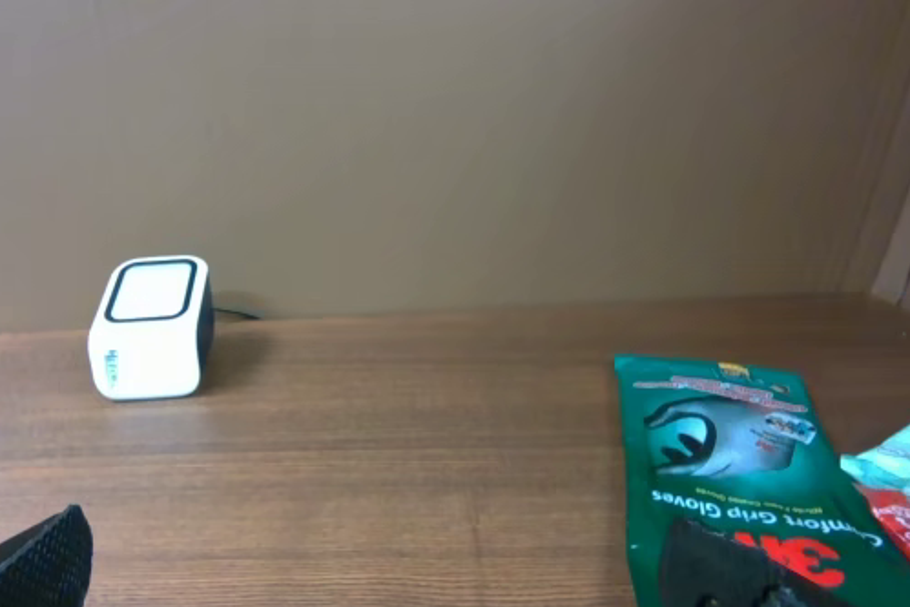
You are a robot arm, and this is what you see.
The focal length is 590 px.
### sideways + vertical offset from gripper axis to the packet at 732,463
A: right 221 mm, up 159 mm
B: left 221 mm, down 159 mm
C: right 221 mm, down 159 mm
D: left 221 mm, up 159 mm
C: right 221 mm, down 159 mm

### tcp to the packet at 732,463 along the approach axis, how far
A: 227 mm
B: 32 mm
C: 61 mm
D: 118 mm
A: 227 mm

